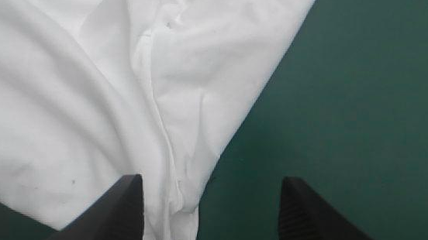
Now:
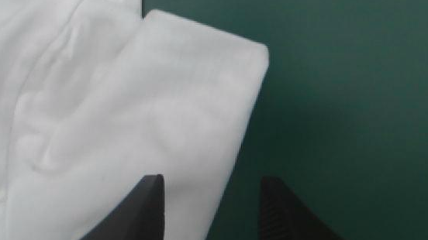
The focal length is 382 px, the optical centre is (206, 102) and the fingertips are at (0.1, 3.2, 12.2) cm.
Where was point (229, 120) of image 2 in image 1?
[296, 11]
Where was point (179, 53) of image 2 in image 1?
out of view
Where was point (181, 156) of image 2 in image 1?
[263, 27]
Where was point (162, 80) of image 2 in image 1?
out of view
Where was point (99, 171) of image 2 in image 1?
[212, 29]
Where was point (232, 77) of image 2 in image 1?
out of view
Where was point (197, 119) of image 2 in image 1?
[277, 8]
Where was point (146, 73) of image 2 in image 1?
out of view
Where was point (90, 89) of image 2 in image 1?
out of view
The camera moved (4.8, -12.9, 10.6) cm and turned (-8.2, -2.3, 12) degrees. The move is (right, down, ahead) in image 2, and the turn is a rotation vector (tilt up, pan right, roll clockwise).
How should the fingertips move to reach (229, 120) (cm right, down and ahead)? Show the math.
In image 1: (296, 11)
Lens distortion: small
Corrected for the turn = (296, 11) rotated by (8.2, 2.3, -12) degrees = (289, -70)
Parallax in y = -70 - 120 = -190 px
Pixels from centre = -70 - 102 = -172 px
Depth = (focal length * move down - pixels from centre * move ahead) / parallax = (382 * (-12.9) - (-172) * 10.6) / (-190) = (-4927.8 - (-1823.2)) / (-190) = -3104.6 / (-190) = 16.3 cm
Right of the camera = (x - centre x) * depth / focal length = (229 - 206) * 16.3 / 382 = 1.0 cm
Down from the camera = (y - centre y) * depth / focal length = (120 - 102) * 16.3 / 382 = 0.8 cm
Offset = (right, down, depth) - fingertips = (1.0, 0.8, 16.3) - (0.1, 3.2, 12.2) = (0.9, -2.4, 4.1) cm
Between the fingers? no
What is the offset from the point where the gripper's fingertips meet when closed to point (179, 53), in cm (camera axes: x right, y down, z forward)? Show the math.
In image 1: out of view, so can't triangulate
Estimated depth: about 16.2 cm
Right of the camera = (x - centre x) * depth / focal length = (179 - 206) * 16.2 / 382 = -1.1 cm
Down from the camera = (y - centre y) * depth / focal length = (53 - 102) * 16.2 / 382 = -2.1 cm
Offset = (right, down, depth) - fingertips = (-1.1, -2.1, 16.2) - (0.1, 3.2, 12.2) = (-1.2, -5.3, 4.0) cm
Between the fingers? no
